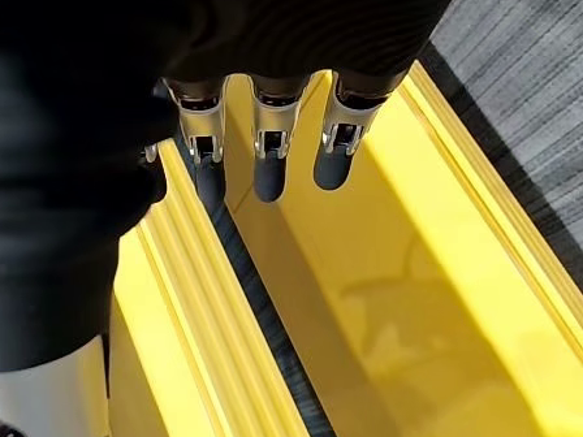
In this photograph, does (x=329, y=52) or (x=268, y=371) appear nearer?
(x=329, y=52)

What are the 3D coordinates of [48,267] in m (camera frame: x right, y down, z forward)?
(-0.032, 0.006, 0.052)

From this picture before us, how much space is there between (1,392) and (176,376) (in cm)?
17.5

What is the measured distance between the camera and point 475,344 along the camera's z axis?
0.473 meters

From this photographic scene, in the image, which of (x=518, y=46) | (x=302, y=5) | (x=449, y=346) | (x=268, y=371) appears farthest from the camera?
(x=518, y=46)

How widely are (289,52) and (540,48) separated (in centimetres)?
56.5

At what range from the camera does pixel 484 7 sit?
1.915ft

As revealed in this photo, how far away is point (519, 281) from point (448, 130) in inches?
6.61

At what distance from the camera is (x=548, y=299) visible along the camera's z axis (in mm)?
405

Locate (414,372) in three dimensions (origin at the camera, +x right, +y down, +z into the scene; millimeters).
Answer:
(165, 209, 556)

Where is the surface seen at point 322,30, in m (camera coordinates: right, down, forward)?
(0.005, -0.035, 0.083)

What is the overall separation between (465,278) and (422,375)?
0.542ft

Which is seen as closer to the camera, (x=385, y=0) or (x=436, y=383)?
(x=385, y=0)

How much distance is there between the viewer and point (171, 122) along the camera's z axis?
2.43 inches

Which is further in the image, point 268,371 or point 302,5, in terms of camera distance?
point 268,371

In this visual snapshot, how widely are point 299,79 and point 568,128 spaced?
0.523 meters

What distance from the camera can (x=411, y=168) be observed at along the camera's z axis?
48.6 cm

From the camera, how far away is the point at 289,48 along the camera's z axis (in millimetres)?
86

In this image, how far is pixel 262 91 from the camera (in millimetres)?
140

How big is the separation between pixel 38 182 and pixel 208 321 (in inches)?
6.73

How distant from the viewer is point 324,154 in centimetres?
16.5

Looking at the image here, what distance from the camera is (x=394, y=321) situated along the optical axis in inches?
22.24

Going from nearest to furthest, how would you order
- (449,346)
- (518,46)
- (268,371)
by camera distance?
(268,371), (449,346), (518,46)
